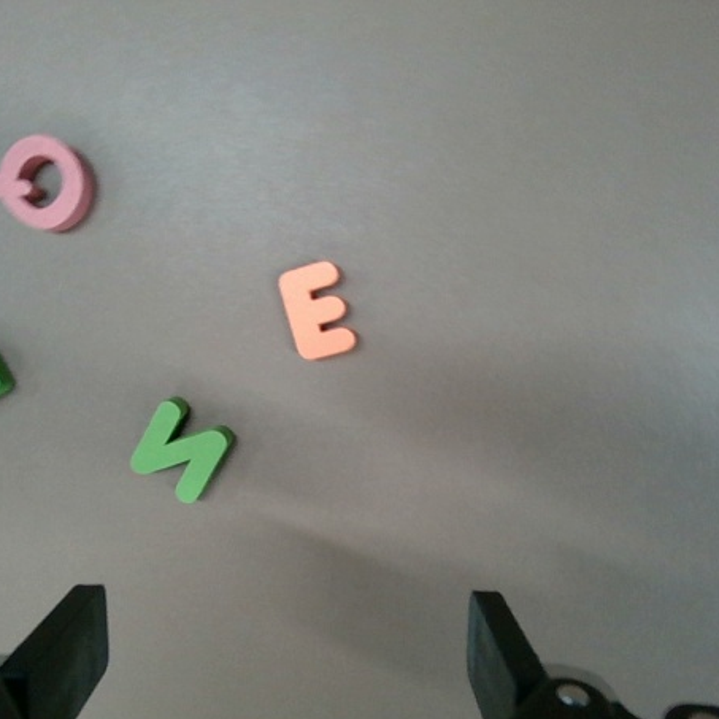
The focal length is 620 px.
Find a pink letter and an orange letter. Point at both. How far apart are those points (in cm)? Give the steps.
Pink letter: at (13, 186), depth ≈ 22.2 cm
Orange letter: at (310, 313), depth ≈ 21.3 cm
Gap in the image plane ≈ 11.8 cm
Depth gap = 22.2 - 21.3 = 0.9 cm
Straight-line distance = sqrt(gap in the image plane^2 + depth gap^2) = sqrt(11.8^2 + 0.9^2) = 11.8 cm
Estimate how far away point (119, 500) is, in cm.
24.4
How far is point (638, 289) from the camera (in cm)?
20.4
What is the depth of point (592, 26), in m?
0.193
